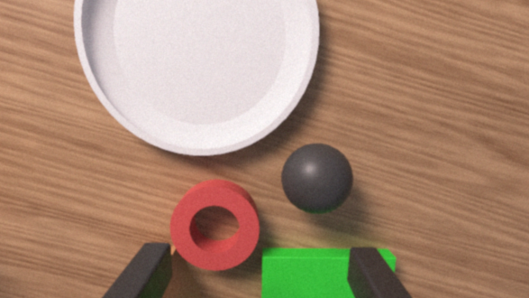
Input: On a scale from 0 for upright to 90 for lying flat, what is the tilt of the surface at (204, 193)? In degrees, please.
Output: 89 degrees.
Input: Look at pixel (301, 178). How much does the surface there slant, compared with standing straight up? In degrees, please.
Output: 53 degrees.
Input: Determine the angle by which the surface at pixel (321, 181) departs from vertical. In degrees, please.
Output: 80 degrees.
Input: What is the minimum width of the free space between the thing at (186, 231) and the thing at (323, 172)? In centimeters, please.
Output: 2.2 cm.
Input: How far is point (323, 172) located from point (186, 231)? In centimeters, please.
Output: 9.4 cm.
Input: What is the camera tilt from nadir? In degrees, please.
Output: 8 degrees.
